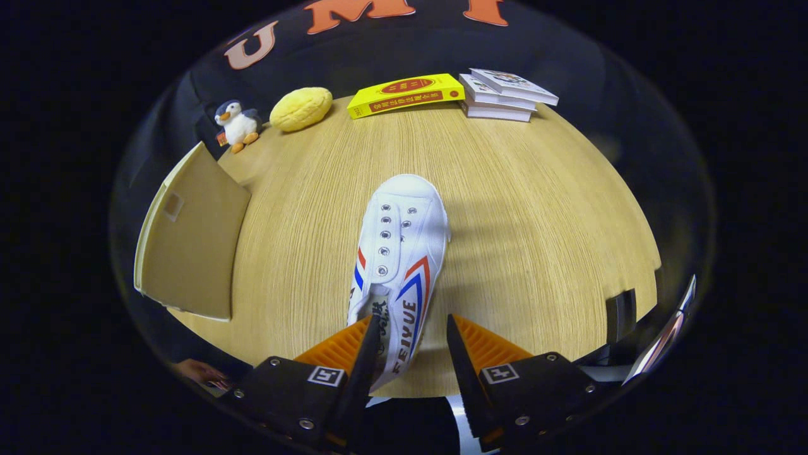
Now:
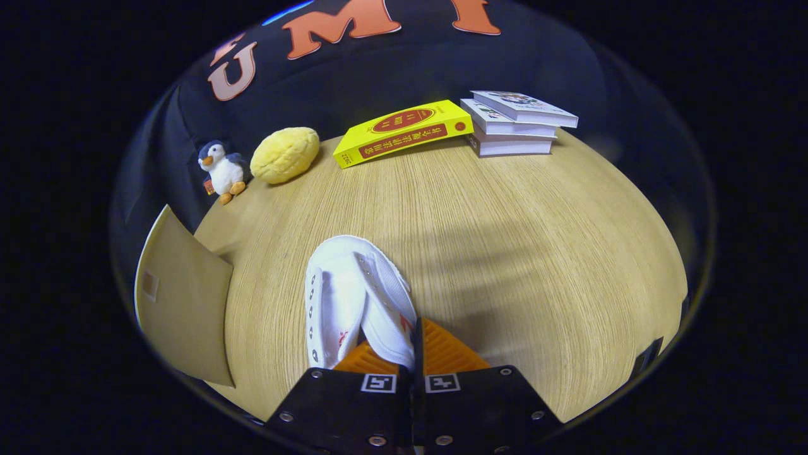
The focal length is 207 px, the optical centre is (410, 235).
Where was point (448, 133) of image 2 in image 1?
[443, 97]
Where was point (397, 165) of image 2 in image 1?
[399, 119]
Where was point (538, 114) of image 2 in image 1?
[522, 91]
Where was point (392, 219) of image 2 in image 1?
[393, 156]
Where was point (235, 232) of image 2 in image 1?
[252, 170]
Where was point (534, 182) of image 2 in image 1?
[509, 140]
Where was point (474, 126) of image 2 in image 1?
[465, 94]
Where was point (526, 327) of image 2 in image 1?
[488, 232]
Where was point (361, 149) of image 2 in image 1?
[371, 105]
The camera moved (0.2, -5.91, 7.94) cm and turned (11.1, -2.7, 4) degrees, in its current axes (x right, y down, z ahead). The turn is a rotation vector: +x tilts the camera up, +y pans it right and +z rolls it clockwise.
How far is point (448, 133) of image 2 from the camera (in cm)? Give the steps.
Same point in image 1: (443, 97)
Lens distortion: too large to triangulate
Depth by eye ~ 31.6 cm
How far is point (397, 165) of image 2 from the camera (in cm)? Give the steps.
Same point in image 1: (399, 119)
Lens distortion: too large to triangulate
Depth by eye ~ 33.3 cm
